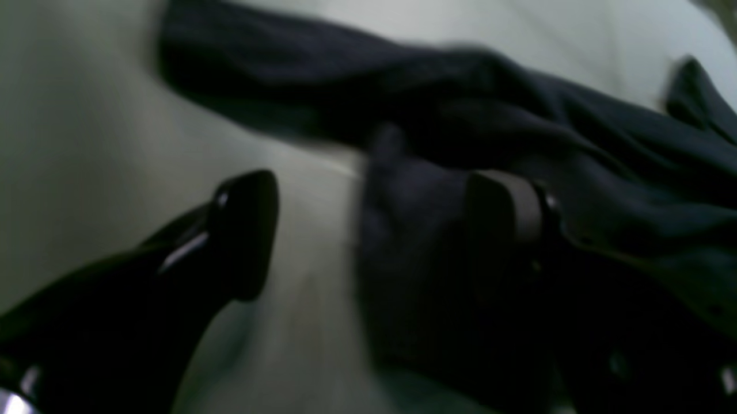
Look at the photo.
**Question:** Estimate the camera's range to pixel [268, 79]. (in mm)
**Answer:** approx. 166 millimeters

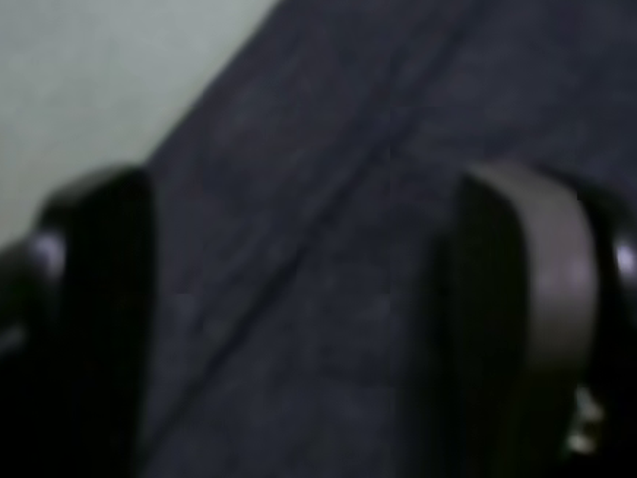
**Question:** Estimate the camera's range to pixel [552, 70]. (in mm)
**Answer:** approx. 125 millimeters

